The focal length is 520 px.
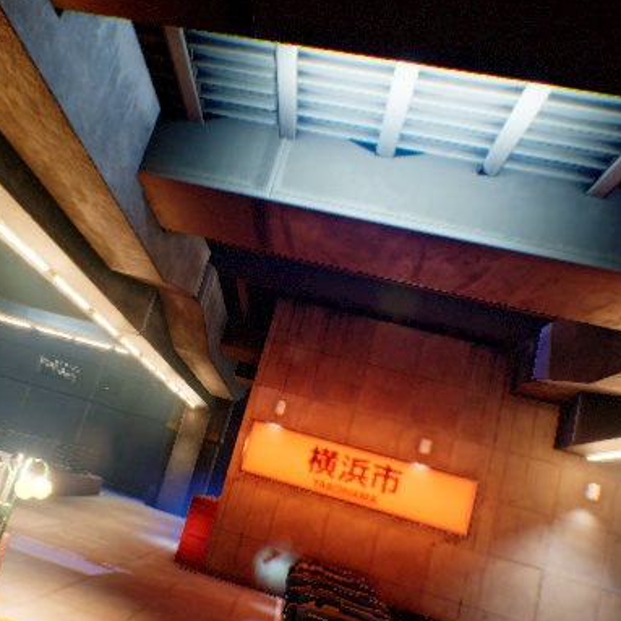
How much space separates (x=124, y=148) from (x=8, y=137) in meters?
1.81

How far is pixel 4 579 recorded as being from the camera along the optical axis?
7919 mm

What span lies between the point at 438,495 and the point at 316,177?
996cm

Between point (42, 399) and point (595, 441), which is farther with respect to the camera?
point (42, 399)

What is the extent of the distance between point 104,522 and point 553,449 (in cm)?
1481

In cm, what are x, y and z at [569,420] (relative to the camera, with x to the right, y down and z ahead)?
(708, 318, 1529)

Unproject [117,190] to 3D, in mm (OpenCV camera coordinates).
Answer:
(-3389, -2052, 8977)

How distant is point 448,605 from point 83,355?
35661 mm

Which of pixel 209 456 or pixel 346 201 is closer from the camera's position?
pixel 346 201

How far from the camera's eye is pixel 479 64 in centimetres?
617

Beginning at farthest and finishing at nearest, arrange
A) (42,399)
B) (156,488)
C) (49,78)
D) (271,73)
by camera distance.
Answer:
1. (42,399)
2. (156,488)
3. (271,73)
4. (49,78)

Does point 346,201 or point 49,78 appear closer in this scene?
point 49,78

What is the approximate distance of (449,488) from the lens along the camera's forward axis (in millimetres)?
15064

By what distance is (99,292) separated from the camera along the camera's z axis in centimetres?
1228

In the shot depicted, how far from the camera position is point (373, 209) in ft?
31.3

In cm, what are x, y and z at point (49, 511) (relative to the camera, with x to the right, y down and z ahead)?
(-885, 679, 1582)

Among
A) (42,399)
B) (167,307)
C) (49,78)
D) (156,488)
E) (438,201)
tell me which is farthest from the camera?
(42,399)

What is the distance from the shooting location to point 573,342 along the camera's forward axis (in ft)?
43.2

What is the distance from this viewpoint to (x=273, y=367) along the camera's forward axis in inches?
642

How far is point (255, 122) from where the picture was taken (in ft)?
33.1

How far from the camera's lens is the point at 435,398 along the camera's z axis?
1617 cm

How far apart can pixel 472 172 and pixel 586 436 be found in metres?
8.31

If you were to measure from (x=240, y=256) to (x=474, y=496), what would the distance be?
10.3 meters
